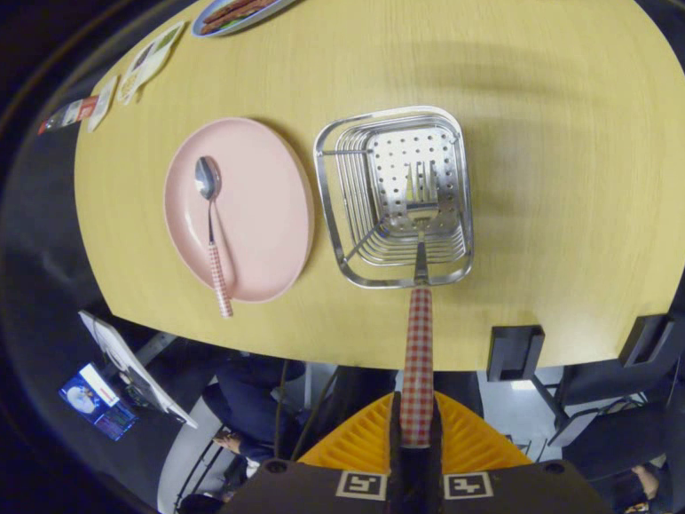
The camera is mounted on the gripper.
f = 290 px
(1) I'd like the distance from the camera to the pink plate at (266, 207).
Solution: roughly 10.8 inches
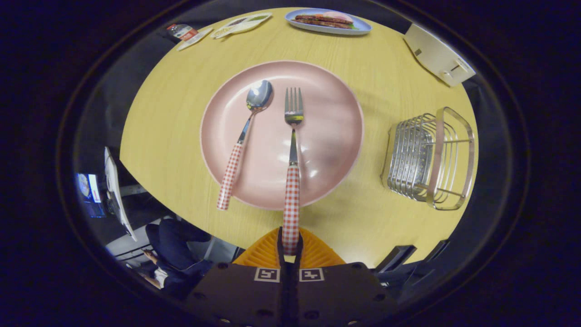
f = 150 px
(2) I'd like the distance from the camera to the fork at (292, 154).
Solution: roughly 6.0 inches
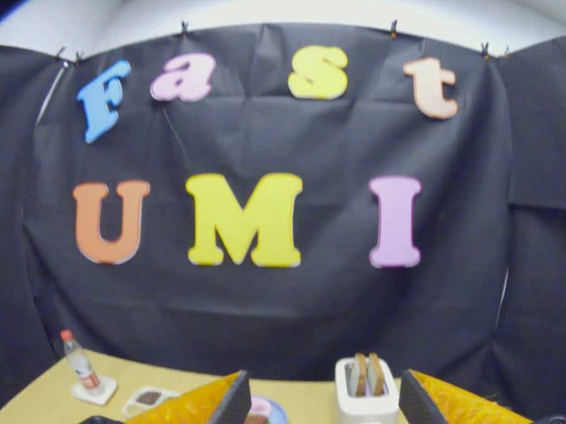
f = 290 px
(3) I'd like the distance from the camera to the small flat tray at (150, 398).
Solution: roughly 21.1 inches
